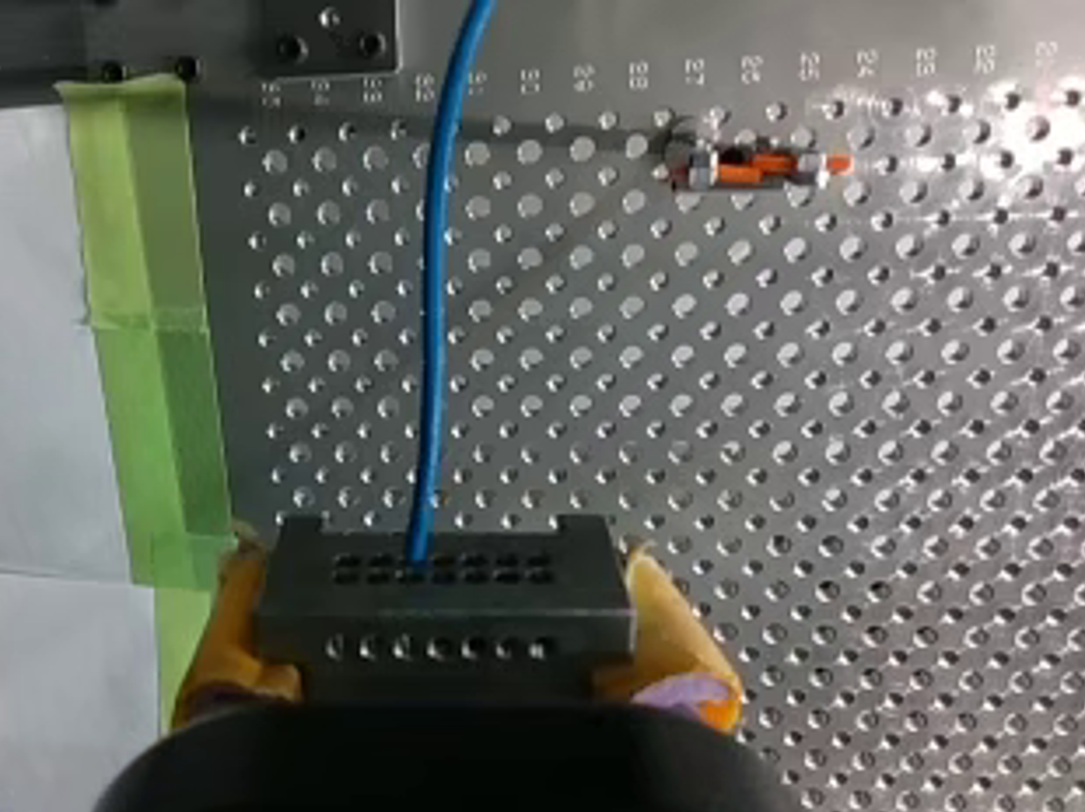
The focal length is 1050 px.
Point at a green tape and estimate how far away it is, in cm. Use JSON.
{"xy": [127, 117], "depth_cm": 42.0}
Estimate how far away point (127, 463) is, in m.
0.465
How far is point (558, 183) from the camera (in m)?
0.408
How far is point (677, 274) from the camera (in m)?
0.409
